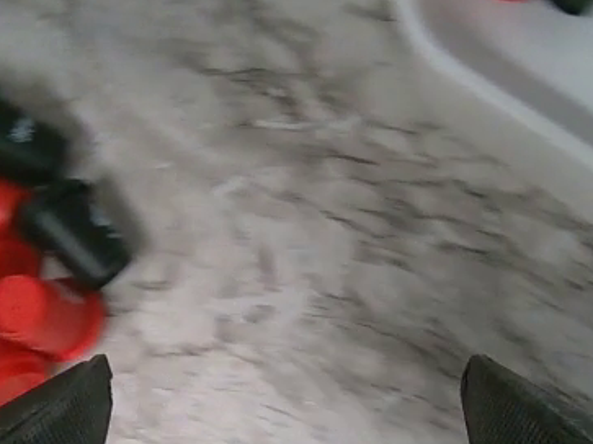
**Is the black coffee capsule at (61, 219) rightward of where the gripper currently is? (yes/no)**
no

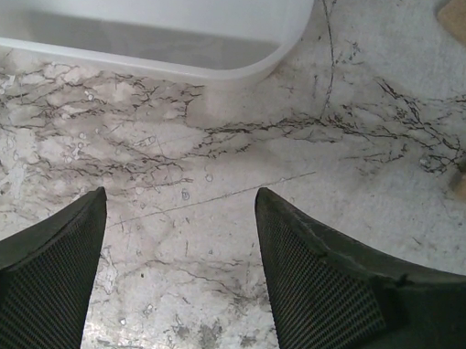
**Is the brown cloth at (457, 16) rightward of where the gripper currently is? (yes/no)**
yes

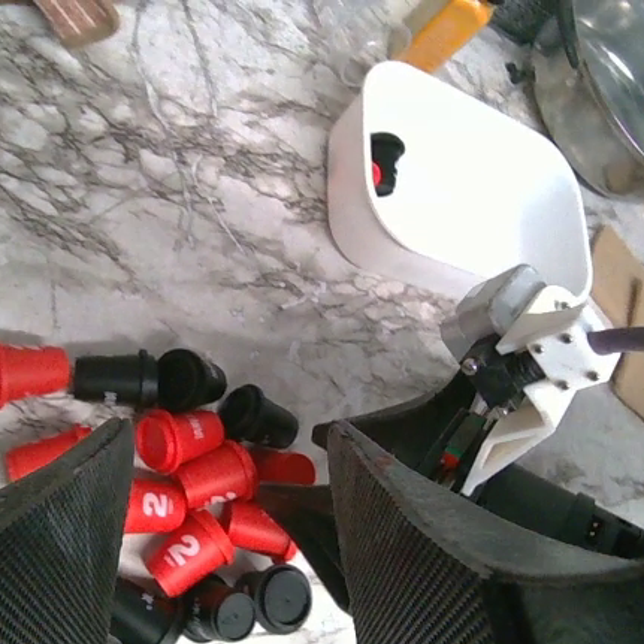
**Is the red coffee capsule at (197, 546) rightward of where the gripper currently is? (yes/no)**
no

